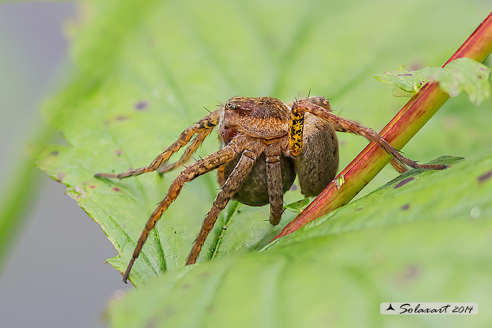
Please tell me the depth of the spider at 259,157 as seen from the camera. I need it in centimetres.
7.1

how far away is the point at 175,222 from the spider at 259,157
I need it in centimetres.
1.4

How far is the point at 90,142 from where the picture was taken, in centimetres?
8.5

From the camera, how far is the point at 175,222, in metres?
0.076

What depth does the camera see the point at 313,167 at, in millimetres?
71

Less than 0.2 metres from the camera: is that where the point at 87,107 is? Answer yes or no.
Yes

